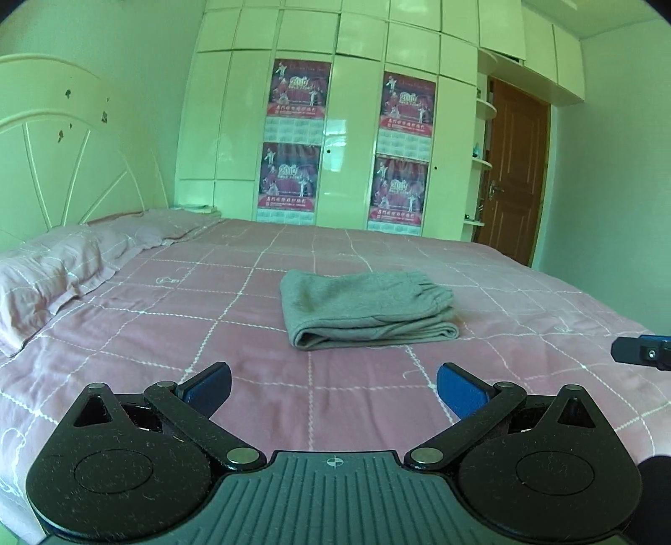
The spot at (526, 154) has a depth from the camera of 2.4 m.
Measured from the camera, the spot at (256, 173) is 1.9 m away.
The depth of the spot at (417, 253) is 1.2 m.
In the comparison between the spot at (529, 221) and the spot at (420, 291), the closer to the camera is the spot at (420, 291).
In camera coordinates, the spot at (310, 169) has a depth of 1.9 m.
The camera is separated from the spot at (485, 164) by 2.1 m.
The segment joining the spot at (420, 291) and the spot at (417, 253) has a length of 0.6 m.
